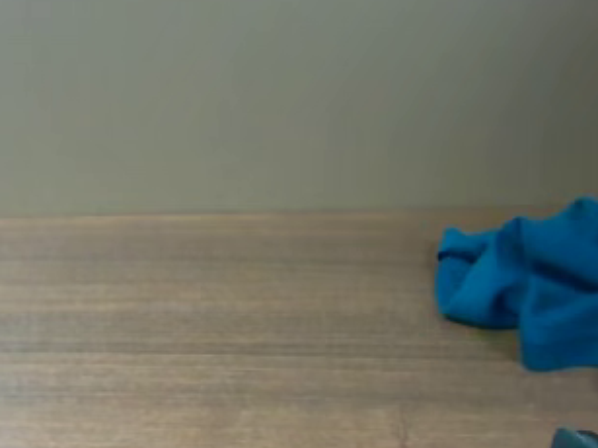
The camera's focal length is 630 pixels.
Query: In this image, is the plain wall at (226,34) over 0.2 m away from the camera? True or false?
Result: True.
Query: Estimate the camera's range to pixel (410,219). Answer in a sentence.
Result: It's about 0.612 m away.
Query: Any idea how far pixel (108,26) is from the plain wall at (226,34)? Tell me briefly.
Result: approx 0.104 m
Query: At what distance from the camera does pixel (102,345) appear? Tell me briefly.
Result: Roughly 0.429 m.
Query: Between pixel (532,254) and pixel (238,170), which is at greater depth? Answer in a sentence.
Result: Pixel (238,170) is farther.
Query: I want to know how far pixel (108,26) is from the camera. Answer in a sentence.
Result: It's roughly 0.542 m from the lens.
